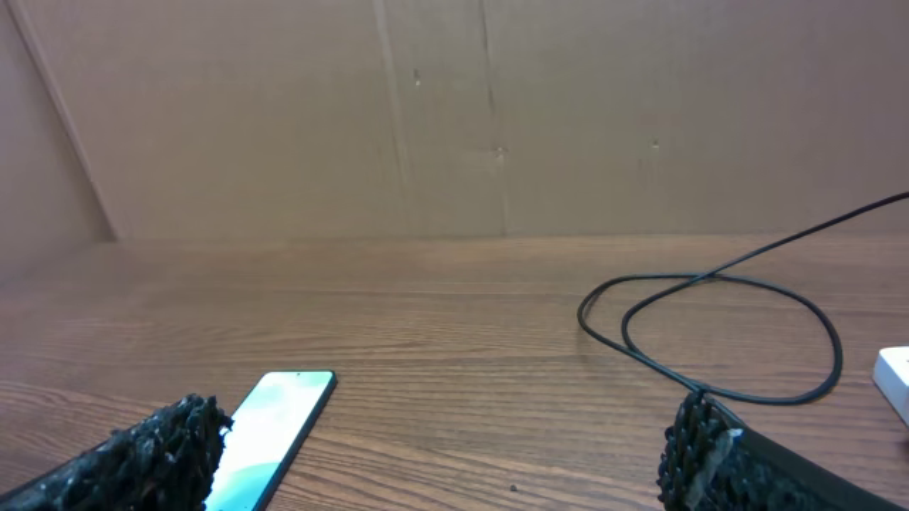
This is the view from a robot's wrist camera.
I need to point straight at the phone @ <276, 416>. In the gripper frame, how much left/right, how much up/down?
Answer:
left by 14.5 centimeters and down by 20.8 centimeters
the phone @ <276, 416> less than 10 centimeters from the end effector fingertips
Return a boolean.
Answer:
false
